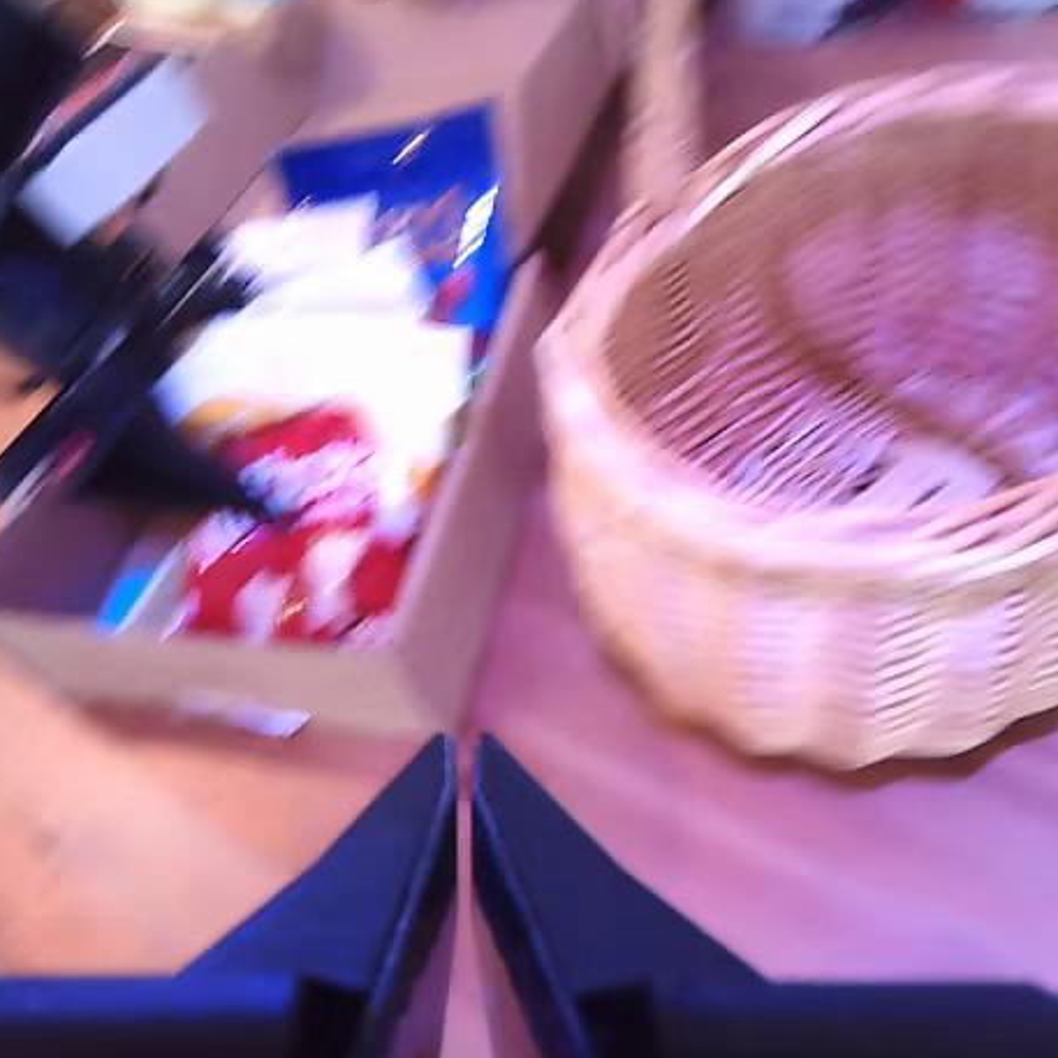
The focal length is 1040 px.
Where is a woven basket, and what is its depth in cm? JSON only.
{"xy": [855, 369], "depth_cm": 42.2}
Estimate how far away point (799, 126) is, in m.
0.358
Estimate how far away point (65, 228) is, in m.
0.350
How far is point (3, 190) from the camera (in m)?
0.341
